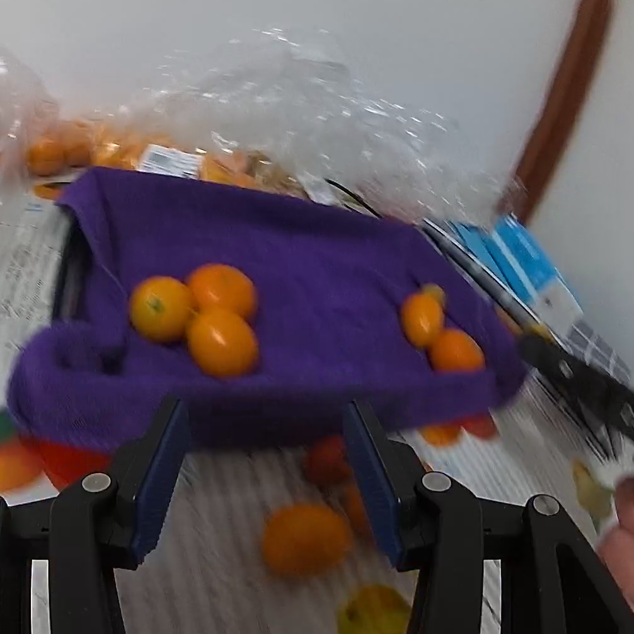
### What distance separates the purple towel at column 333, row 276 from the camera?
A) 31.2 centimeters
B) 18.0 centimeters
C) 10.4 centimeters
A

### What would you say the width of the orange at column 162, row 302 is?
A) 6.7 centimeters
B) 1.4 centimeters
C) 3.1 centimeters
C

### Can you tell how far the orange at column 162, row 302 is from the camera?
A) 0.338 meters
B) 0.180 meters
B

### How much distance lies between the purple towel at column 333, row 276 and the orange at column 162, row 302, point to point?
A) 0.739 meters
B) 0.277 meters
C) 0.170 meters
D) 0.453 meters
C

